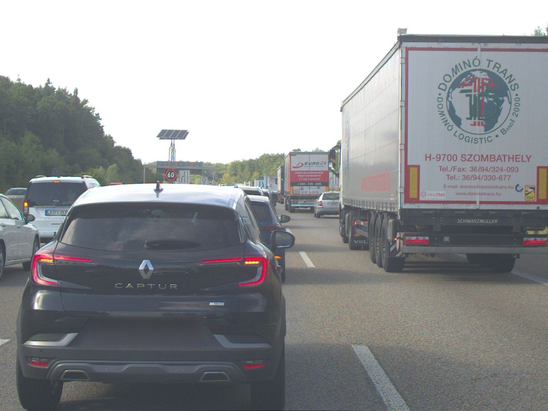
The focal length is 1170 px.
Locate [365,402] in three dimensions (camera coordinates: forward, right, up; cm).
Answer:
(849, 66, -142)

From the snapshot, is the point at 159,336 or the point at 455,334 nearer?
the point at 159,336

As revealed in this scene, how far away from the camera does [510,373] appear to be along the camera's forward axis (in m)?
9.92

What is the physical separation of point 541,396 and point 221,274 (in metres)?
3.02

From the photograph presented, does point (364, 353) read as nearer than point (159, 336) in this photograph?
No

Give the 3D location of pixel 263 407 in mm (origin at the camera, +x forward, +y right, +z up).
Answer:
(7503, -69, -1280)

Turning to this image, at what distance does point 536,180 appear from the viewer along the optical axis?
18721 millimetres

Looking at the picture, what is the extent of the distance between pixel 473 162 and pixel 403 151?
1278 mm

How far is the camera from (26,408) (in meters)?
7.38

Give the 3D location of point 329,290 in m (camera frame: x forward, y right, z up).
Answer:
(17.87, 0.84, -1.28)

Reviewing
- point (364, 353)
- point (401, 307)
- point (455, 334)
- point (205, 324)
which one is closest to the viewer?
point (205, 324)

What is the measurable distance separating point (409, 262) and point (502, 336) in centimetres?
903

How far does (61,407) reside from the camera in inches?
294

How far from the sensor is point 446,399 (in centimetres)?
871

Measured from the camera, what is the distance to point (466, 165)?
18.7m

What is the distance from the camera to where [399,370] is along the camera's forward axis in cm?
1008

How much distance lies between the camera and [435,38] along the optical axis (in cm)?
1868

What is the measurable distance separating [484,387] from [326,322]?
4.52 m

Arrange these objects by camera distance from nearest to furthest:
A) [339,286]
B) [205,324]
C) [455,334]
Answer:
[205,324] → [455,334] → [339,286]

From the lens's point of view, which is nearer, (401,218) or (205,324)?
(205,324)

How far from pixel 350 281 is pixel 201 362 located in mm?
12647

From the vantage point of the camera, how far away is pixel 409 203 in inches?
737

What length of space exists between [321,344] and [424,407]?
3.36 meters
